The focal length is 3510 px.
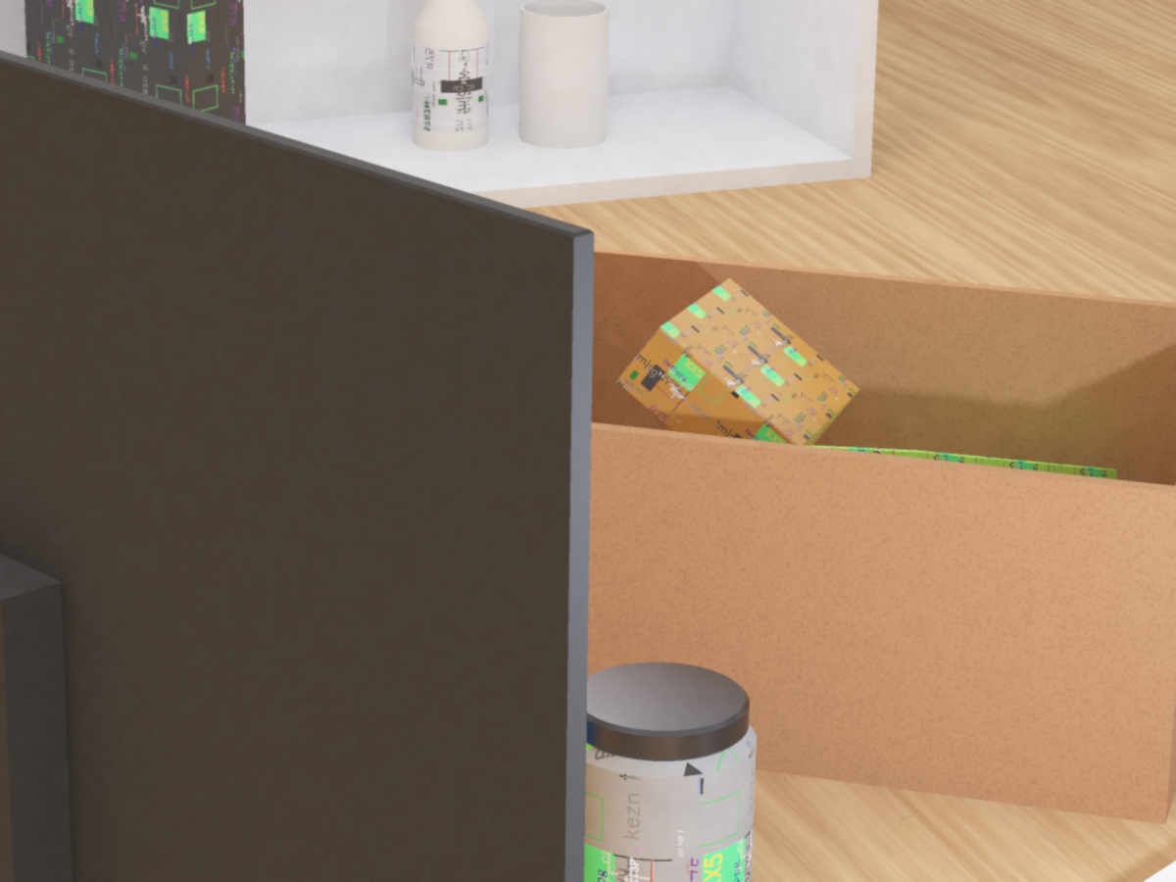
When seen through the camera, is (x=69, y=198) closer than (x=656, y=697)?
Yes

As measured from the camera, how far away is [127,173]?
3.733 ft

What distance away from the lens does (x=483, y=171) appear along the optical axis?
2.734 meters

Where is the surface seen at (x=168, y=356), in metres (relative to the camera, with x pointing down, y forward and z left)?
(-0.028, 1.144, 0.137)

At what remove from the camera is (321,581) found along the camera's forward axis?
1.111 metres

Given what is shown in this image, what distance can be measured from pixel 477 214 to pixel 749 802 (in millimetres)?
618

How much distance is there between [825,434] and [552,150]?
85.5 centimetres

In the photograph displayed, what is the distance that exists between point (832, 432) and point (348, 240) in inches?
37.47

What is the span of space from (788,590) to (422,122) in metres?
1.155

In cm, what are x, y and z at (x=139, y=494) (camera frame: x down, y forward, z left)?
(1.8, 117.4, 15.0)

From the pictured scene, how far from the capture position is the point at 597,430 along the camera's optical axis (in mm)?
1708

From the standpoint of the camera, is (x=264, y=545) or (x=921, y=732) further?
(x=921, y=732)

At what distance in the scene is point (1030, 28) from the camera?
3305mm

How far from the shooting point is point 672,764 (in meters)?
1.549

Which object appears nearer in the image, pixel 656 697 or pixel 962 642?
pixel 656 697

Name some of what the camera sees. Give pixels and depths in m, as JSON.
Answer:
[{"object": "box", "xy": [736, 374], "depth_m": 1.794}]

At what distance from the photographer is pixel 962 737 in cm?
170.6

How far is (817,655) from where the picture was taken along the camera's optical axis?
5.623 ft
